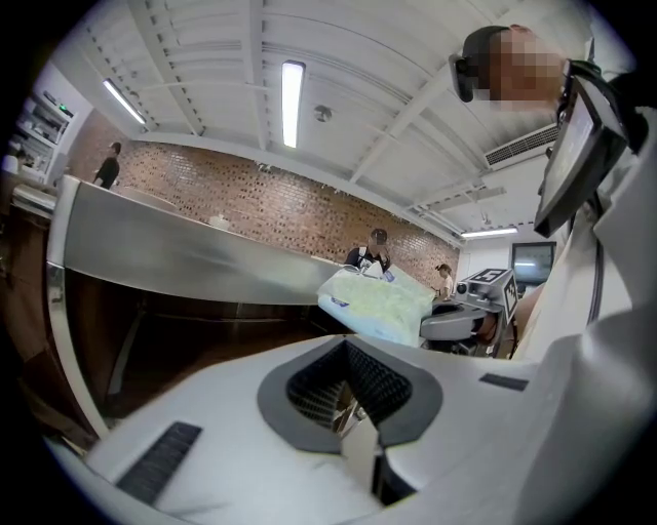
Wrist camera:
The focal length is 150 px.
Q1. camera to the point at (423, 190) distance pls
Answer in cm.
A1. 234.2cm

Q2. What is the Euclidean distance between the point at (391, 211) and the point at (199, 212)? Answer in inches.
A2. 132.9in

